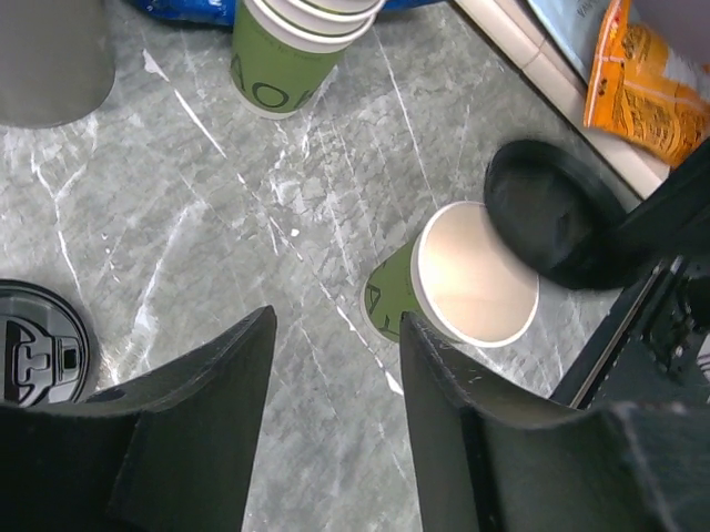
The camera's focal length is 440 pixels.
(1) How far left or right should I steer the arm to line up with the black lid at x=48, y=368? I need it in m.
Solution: left: 0.166
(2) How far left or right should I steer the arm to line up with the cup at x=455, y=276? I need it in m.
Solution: right: 0.063
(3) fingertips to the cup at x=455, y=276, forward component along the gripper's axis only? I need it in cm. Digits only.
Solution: 7.3
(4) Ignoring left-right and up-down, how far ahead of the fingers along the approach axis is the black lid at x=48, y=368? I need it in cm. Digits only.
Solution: 2.7
